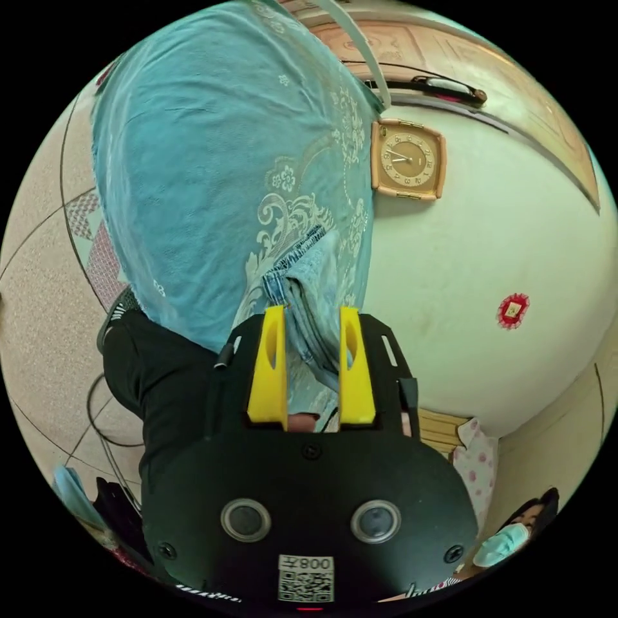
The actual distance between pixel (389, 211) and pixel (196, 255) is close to 126.6 cm.
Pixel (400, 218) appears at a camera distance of 105.5 cm.
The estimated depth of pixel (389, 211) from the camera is 105.8 cm.
